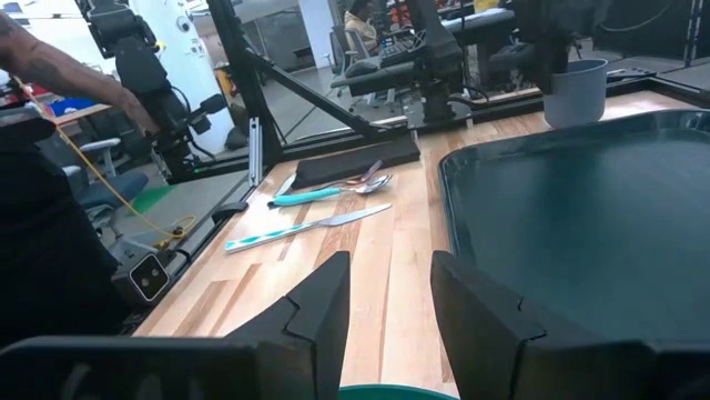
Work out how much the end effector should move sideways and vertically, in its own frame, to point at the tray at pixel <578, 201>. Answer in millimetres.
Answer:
To center the tray at pixel <578, 201> on the tool axis, the gripper moves 229 mm to the right and 80 mm down.
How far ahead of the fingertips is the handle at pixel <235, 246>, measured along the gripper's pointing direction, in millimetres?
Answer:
About 333 mm, forward only.
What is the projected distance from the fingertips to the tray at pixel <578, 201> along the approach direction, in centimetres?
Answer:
The tray at pixel <578, 201> is 26.7 cm ahead.
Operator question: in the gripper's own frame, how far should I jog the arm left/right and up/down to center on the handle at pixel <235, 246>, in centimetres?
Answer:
Go 17.0 cm to the left and 16.8 cm down.
